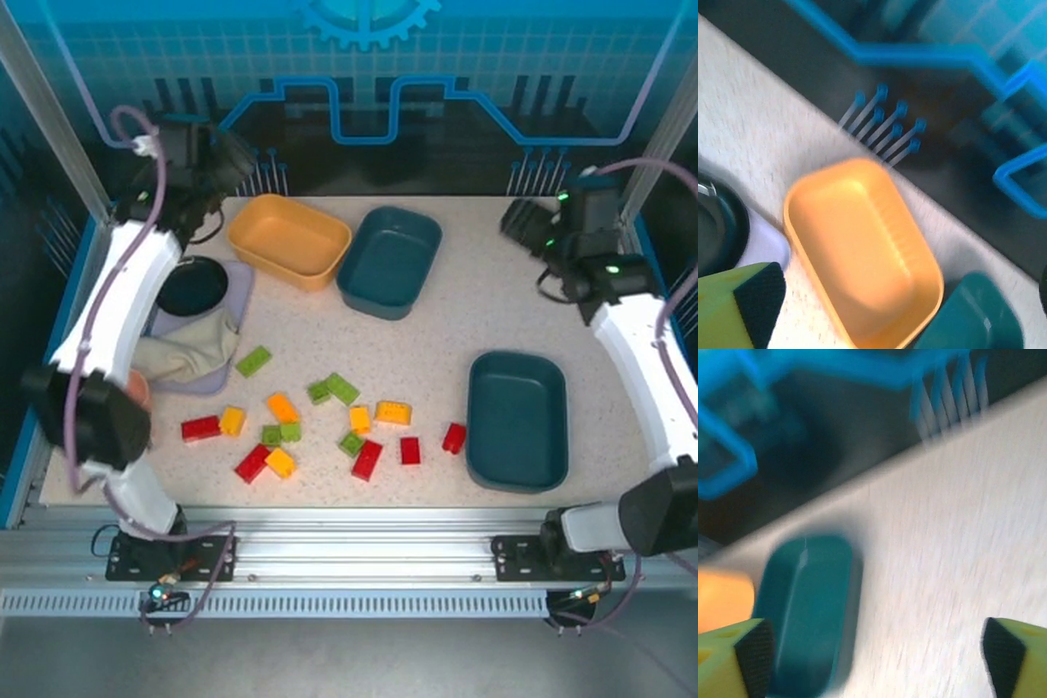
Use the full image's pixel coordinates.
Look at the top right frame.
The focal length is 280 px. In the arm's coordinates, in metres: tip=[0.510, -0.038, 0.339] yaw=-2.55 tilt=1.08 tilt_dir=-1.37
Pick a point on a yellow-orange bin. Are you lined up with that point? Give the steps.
Yellow-orange bin: at (861, 254)
Spot straight below the gripper: (754, 306)
Error right in the image ≈ 0.130 m
Error up in the image ≈ 0.075 m
Image right, in the arm's axes = (cos(yaw), sin(yaw)) = (cos(-2.55), sin(-2.55)) = (-0.830, -0.558)
Image up, in the arm's axes = (-sin(yaw), cos(yaw)) = (0.558, -0.830)
Move = error right × image right + error up × image up = 0.130 × (-0.830, -0.558) + 0.075 × (0.558, -0.830) = (-0.066, -0.135) m
New position = tip + move = (0.510, -0.038) + (-0.066, -0.135) = (0.444, -0.173) m
Length of the move = √((-0.066)² + (-0.135)²) = 0.150 m
Lined up (within 0.02 m)? 0.150 ≥ 0.02, so no
